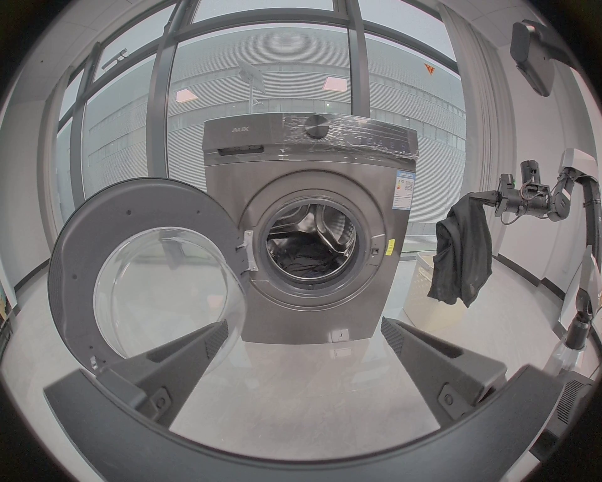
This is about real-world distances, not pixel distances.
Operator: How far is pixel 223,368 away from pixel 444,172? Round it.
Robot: They're about 202cm apart.
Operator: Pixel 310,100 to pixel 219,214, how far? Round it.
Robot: The distance is about 107cm.
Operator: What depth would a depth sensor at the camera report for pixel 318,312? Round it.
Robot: Around 56cm.
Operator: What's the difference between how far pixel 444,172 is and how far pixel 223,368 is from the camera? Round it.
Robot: About 57cm further away.
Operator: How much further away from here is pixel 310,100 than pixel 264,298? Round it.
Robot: 36cm farther.
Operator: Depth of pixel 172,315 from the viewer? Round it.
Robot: 26cm from the camera.
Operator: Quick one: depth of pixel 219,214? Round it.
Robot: Its depth is about 33cm.
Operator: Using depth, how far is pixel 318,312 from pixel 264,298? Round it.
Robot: I get 20cm.
